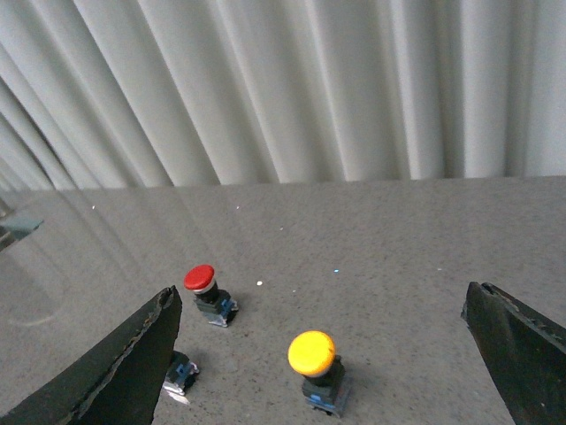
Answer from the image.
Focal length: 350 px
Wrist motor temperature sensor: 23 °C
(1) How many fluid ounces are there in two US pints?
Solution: There are 32 US fluid ounces in two US pints.
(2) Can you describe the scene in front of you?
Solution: I see a speckled grey tabletop with a grey, ribbed partition standing along its far side. A few small black devices sit on the table, one with a yellow round top and one with a red round top, while another is partly hidden behind a dark gripper finger. Two dark fingers reach in from the lower left and right.
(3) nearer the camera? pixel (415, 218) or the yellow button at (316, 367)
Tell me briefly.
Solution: Pretty sure it's the yellow button at (316, 367).
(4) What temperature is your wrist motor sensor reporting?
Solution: My wrist motor temperature sensor reads 23 °C.
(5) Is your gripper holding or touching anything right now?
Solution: No, my gripper's fingers are open and nothing appears to be held between them.
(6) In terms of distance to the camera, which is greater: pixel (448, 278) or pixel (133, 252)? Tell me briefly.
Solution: Pixel (133, 252).
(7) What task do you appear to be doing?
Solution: I seem to be getting ready to press or pick up one of the push-button-like devices on the table.
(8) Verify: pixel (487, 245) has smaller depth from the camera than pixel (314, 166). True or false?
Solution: True.
